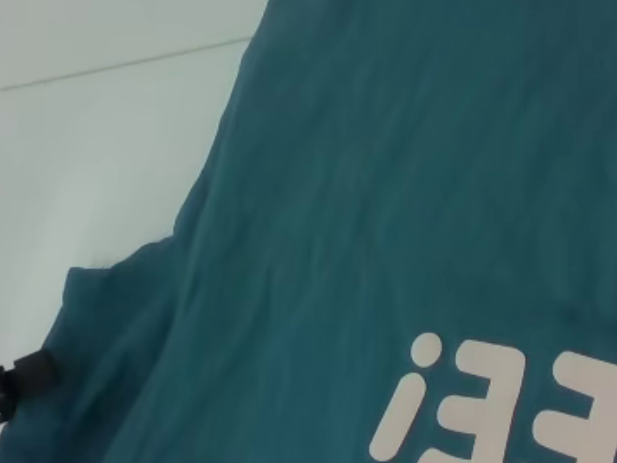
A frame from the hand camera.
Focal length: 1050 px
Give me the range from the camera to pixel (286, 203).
48.6 centimetres
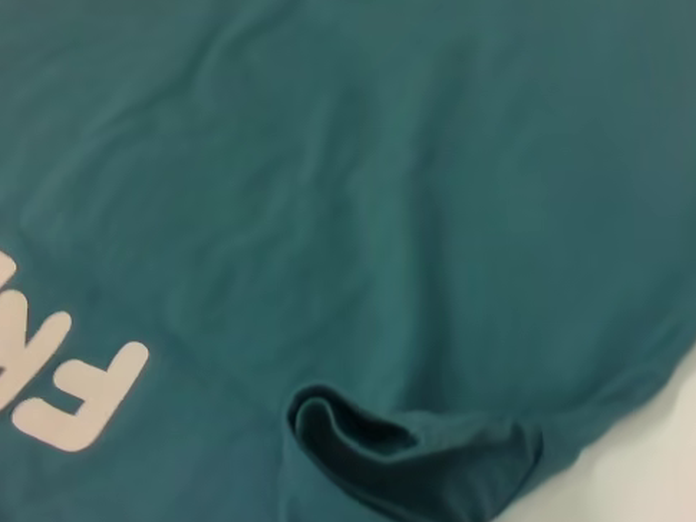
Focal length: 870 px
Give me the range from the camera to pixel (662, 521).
28.4 centimetres
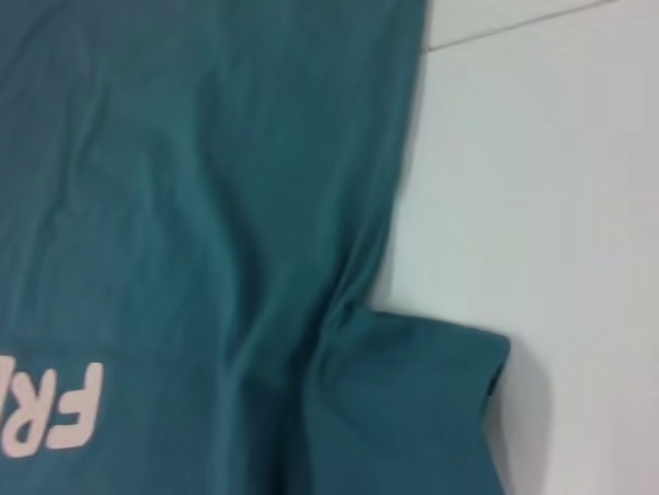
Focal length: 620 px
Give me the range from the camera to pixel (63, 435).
35.5 centimetres
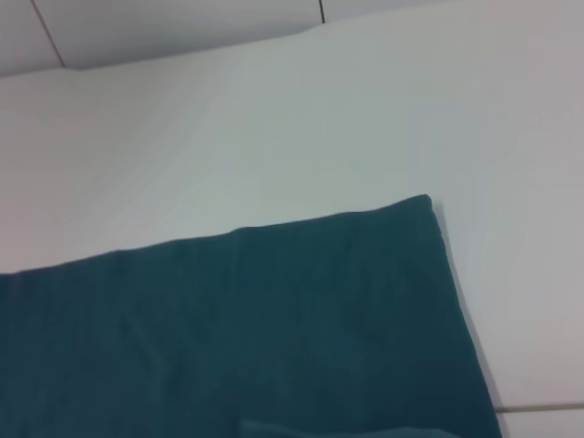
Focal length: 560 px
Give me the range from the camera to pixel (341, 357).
35.6 centimetres
